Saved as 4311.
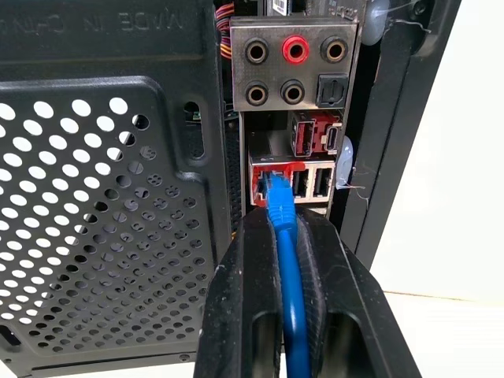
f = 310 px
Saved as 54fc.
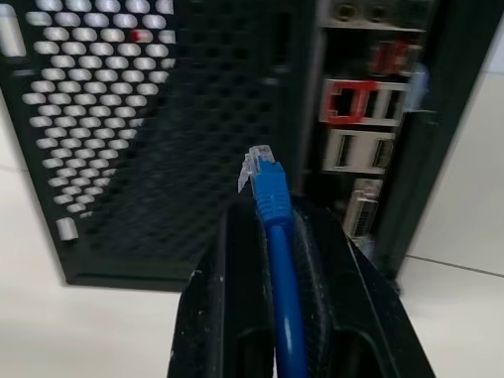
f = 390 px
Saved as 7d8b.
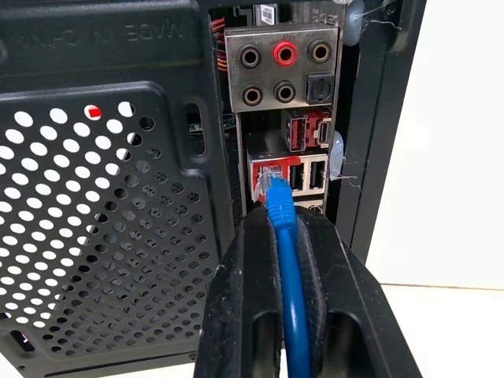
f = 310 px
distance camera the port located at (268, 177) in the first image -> 4.3 inches
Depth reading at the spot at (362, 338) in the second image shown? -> 2.3 inches
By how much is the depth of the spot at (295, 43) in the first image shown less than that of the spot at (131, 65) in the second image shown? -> 2.4 inches
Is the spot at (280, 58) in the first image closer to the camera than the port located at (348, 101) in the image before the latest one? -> yes
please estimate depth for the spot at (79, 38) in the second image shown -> 5.8 inches
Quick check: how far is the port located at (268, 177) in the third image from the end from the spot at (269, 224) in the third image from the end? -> 1.3 inches
